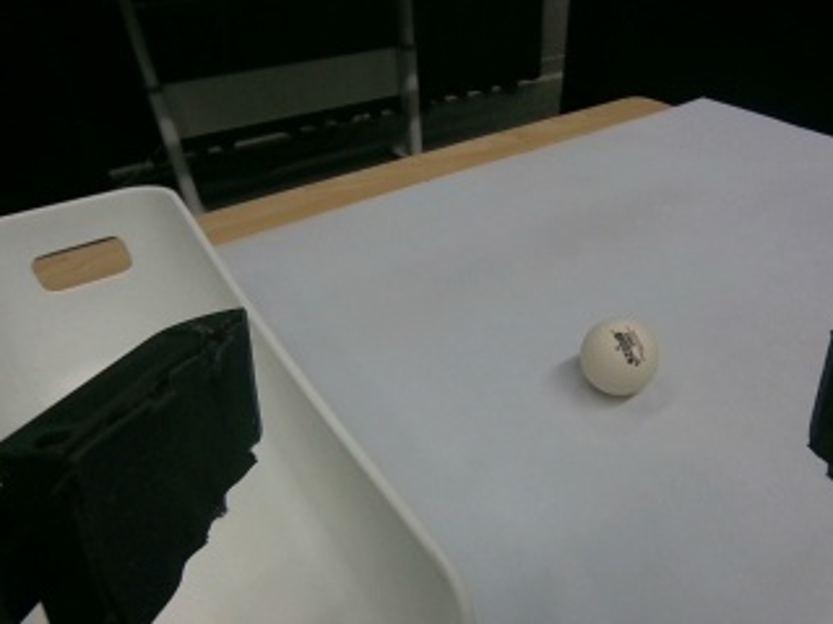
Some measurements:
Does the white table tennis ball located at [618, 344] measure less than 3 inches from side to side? Yes
